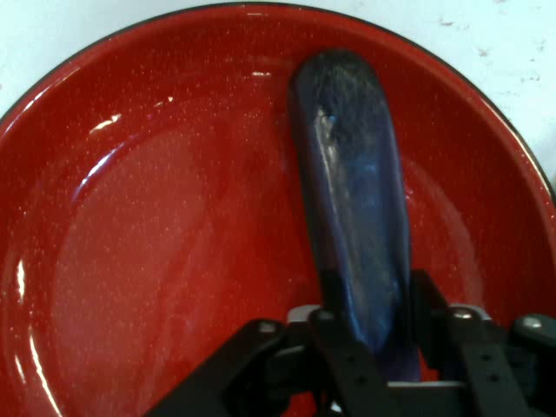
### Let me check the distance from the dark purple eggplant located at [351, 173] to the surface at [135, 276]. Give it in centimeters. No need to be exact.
approximately 10 centimeters

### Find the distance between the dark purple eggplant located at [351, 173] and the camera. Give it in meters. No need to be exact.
approximately 0.19 meters

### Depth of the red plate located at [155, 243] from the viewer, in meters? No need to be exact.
approximately 0.23 meters

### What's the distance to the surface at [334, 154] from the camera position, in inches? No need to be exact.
approximately 8 inches

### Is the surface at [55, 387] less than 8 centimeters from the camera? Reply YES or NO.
NO

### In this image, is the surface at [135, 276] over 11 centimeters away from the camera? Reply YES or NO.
YES

